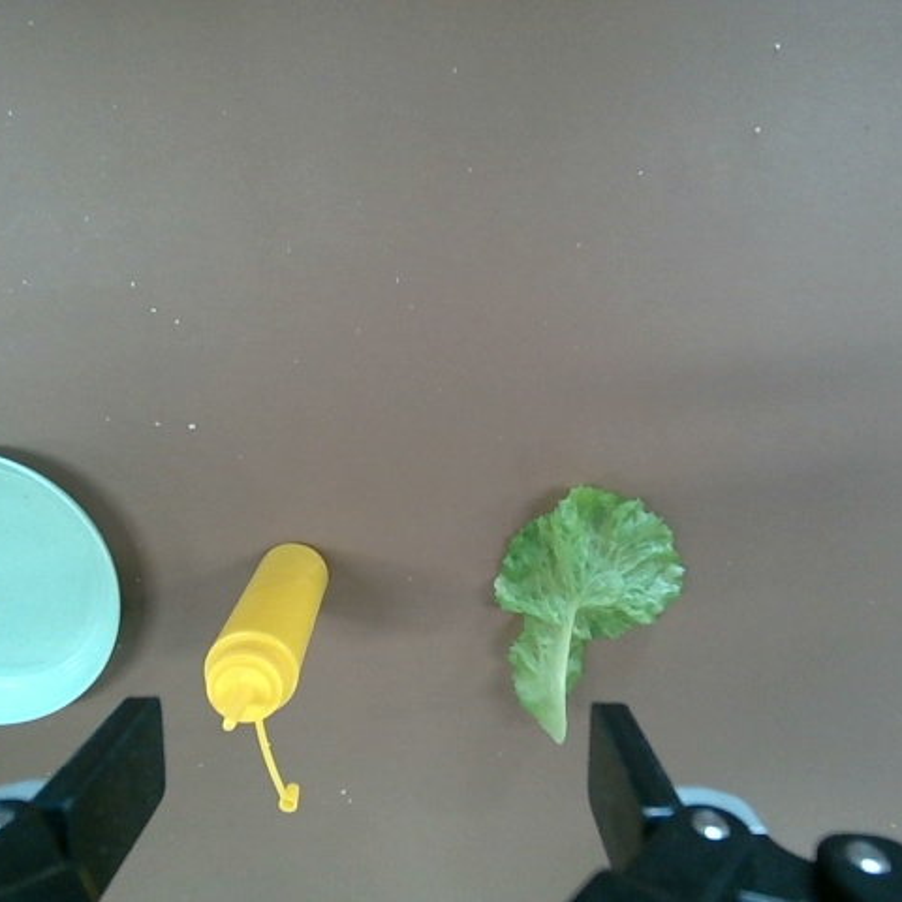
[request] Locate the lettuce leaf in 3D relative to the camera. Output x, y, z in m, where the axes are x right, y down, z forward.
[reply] 0.105, 0.078, 0.480
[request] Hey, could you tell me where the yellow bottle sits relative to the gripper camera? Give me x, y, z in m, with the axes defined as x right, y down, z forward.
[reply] -0.087, 0.101, 0.352
